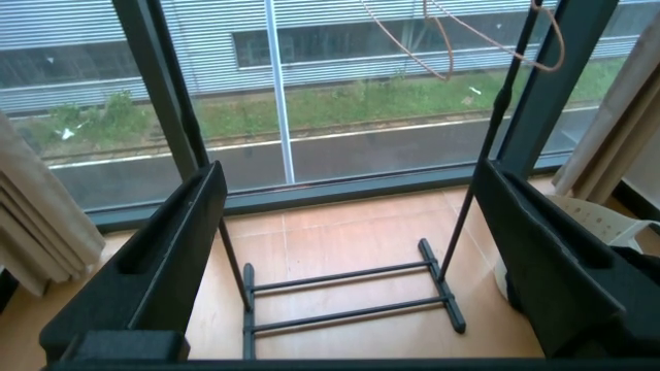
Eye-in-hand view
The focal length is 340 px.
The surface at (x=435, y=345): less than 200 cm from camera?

Yep.

